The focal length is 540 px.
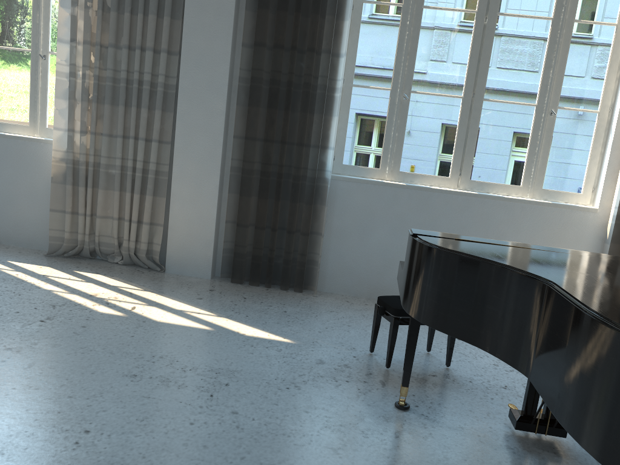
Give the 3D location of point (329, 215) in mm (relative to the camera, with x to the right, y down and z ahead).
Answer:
(152, -186, 4145)

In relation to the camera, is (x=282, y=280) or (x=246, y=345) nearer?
(x=246, y=345)

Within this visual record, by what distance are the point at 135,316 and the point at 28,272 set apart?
1.17m

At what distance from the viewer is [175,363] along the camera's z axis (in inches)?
103

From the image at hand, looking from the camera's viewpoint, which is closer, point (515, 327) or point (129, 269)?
point (515, 327)

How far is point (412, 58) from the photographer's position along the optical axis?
13.1 ft

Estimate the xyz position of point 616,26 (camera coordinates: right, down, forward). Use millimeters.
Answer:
(2162, -1500, 3793)

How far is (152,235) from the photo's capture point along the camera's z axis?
4.26m

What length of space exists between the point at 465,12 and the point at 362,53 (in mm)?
784

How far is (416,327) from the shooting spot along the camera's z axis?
7.72 feet

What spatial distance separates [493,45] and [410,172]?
1.08 m

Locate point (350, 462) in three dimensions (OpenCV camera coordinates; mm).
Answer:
(148, 818, 1971)

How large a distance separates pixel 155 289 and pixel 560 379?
2983 mm

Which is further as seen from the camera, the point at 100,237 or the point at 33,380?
the point at 100,237

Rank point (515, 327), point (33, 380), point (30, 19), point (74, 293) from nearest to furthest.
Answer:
point (515, 327) → point (33, 380) → point (74, 293) → point (30, 19)

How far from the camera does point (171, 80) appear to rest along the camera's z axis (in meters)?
4.09

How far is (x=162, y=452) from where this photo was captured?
189cm

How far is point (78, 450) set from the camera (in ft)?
6.07

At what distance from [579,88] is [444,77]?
0.96 m

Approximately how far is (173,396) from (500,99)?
122 inches

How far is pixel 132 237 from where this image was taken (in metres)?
4.22

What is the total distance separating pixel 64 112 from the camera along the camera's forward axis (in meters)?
4.20

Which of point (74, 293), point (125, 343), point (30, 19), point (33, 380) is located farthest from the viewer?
point (30, 19)
